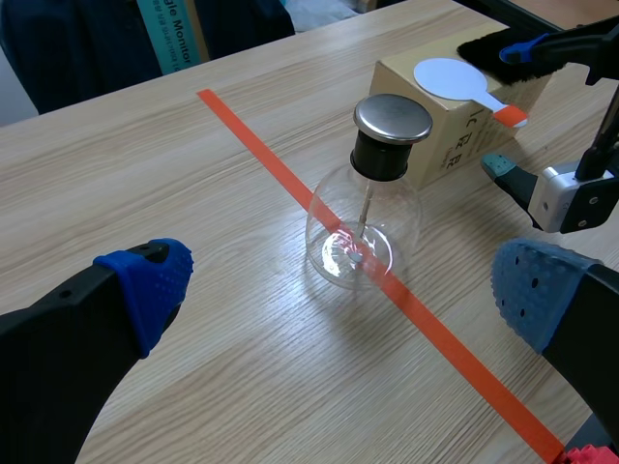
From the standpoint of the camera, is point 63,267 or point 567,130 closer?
point 63,267

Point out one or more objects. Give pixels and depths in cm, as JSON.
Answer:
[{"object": "metal cap", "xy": [394, 118], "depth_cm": 23.2}, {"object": "flask", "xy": [367, 207], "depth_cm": 27.1}]

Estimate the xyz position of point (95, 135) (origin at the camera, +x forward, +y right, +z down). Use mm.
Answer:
(443, -255, -123)

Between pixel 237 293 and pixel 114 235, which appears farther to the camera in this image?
pixel 114 235

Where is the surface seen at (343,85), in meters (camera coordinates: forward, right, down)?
(0.519, 0.042, -0.212)

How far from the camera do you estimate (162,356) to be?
29.6 centimetres

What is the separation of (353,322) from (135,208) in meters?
0.24

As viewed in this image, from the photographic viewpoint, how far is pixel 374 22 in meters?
0.63

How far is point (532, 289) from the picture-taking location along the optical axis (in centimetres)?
9.2

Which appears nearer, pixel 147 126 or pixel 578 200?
pixel 578 200

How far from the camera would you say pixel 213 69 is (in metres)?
0.53

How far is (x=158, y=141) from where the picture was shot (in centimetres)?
43.9

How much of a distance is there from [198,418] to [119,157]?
0.984ft

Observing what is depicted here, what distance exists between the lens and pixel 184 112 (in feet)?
1.55

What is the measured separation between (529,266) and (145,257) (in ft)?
0.31

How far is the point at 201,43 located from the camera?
1.896ft

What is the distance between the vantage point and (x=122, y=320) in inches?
3.35

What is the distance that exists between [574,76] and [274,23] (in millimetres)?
491
